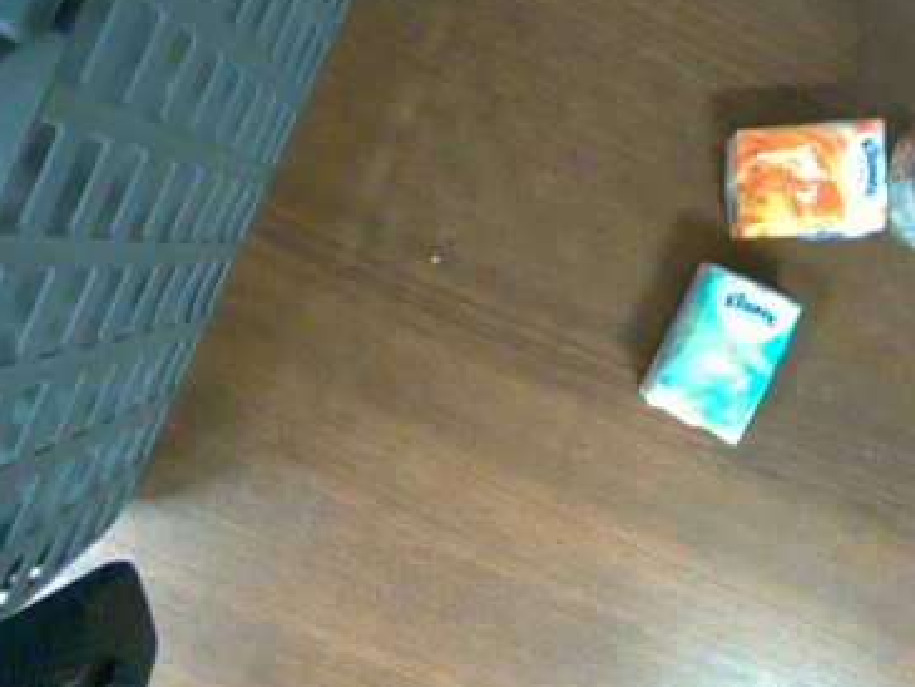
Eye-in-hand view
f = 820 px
Give me the longest visible dimension of the crinkled packet at 725,342. Use inches. Round it. 3 inches
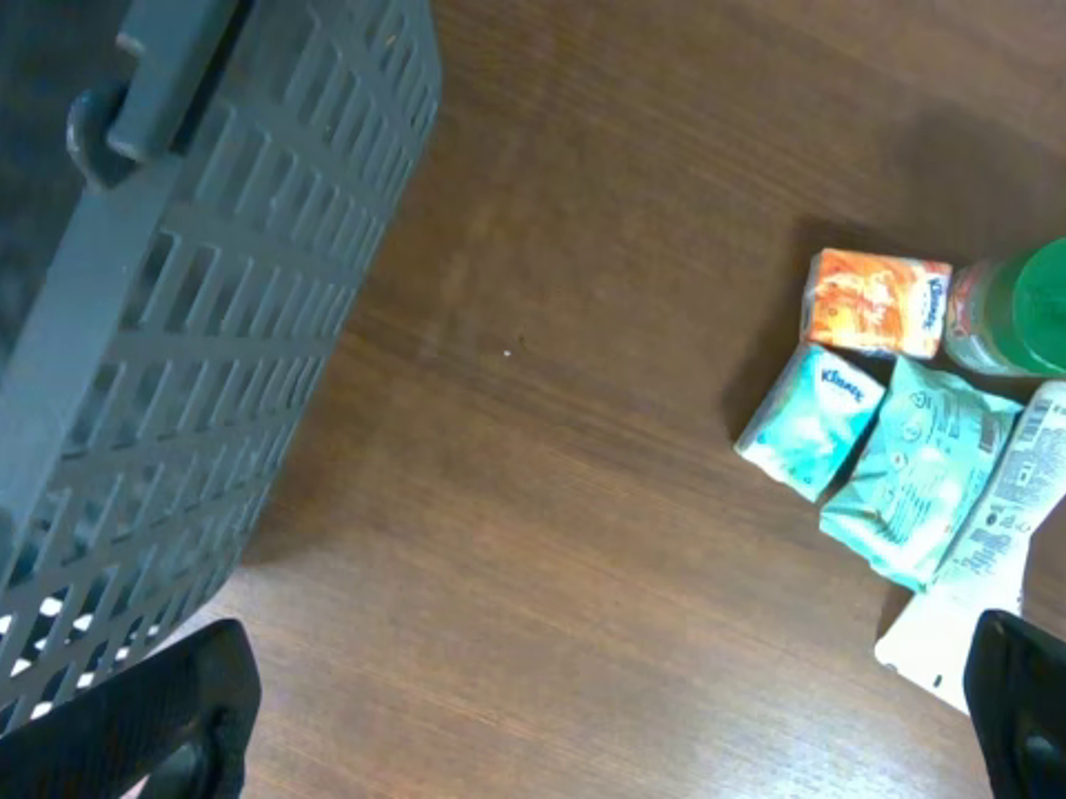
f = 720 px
Give me the longest visible dimension of the orange packet at 873,298. Use inches. Round it. 3 inches
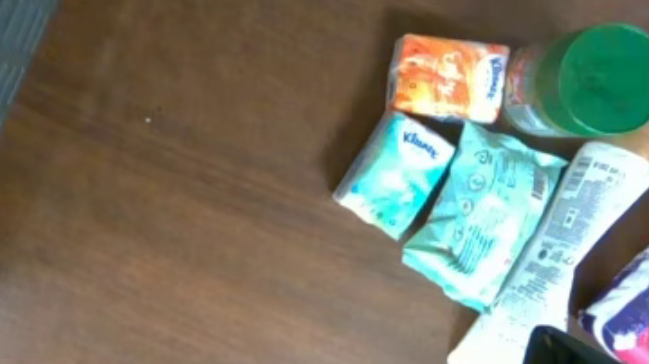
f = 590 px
Give me the longest visible dimension of the small green packet at 466,245. Use inches. Round it. 5 inches
